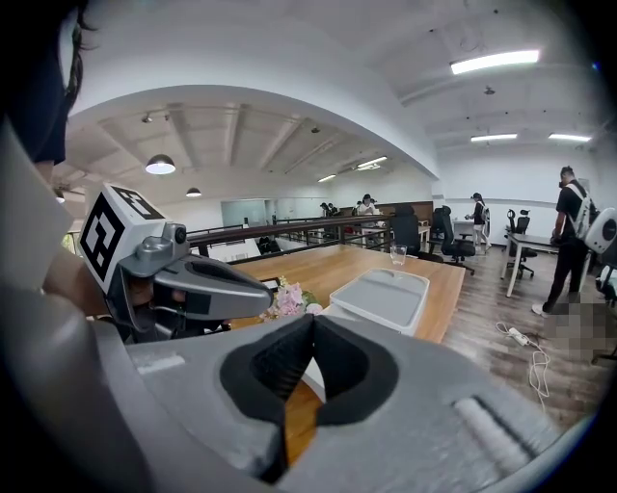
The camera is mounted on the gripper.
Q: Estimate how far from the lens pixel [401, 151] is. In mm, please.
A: 2289 mm
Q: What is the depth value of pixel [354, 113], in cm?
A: 151.0 cm
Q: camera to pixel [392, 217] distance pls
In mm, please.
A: 2040 mm
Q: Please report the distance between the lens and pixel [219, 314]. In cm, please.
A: 9.5 cm
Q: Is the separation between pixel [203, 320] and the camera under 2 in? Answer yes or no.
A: no
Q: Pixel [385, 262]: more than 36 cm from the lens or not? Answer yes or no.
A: yes
